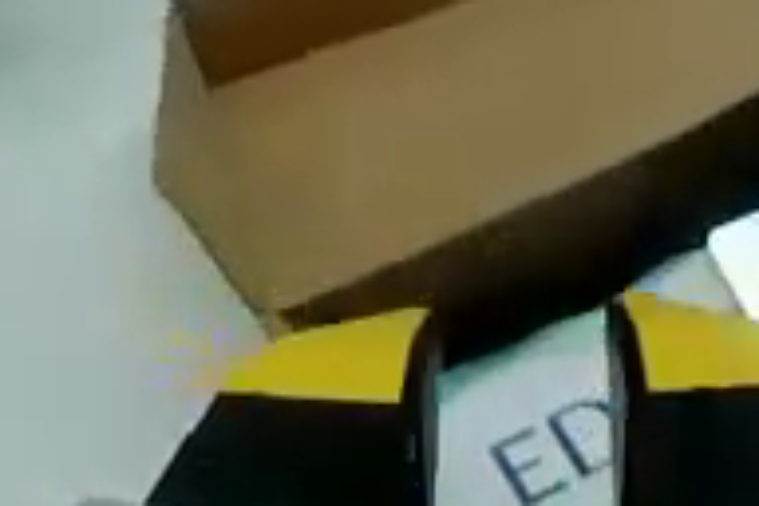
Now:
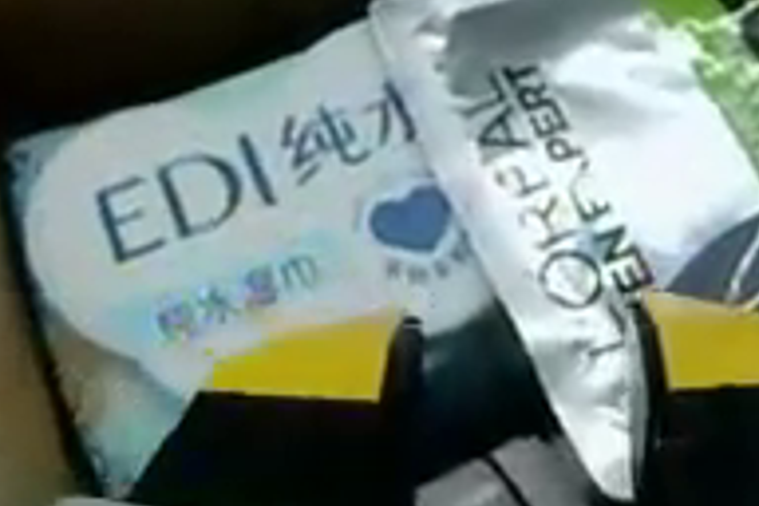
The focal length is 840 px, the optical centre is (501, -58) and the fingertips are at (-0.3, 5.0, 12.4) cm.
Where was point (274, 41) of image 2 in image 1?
[619, 267]
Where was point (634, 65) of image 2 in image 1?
out of view
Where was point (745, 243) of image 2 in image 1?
out of view
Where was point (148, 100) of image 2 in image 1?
[516, 340]
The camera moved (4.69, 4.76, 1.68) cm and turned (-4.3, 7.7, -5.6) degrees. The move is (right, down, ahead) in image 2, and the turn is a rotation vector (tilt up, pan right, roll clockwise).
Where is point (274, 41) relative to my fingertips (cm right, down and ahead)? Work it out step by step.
In image 1: (619, 267)
Lens distortion: large, but it has little effect on this depth
Without the rotation = (619, 267) rotated by (4.3, -7.7, 5.6) degrees = (476, 199)
Shift in x = 476 - 274 = 202 px
Pixels from centre = 476 - 501 = -25 px
Depth = (focal length * move right - pixels from centre * move ahead) / shift = (840 * 4.69 - (-25) * 1.68) / 202 = (3939.6 - (-42)) / 202 = 3981.6 / 202 = 19.7 cm
Right of the camera ~ -5.5 cm
Down from the camera ~ 2.4 cm
From the fingertips = (right, down, depth) - fingertips = (-5.5, 2.4, 19.7) - (-0.3, 5.0, 12.4) = (-5.2, -2.6, 7.3) cm
Between the fingers? no
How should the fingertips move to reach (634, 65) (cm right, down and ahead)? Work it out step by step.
In image 1: out of view, so can't triangulate
Estimated depth ~ 18.5 cm
Right of the camera = (x - centre x) * depth / focal length = (634 - 501) * 18.5 / 840 = 2.9 cm
Down from the camera = (y - centre y) * depth / focal length = (65 - (-58)) * 18.5 / 840 = 2.7 cm
From the fingertips = (right, down, depth) - fingertips = (2.9, 2.7, 18.5) - (-0.3, 5.0, 12.4) = (3.2, -2.3, 6.1) cm
Between the fingers? no
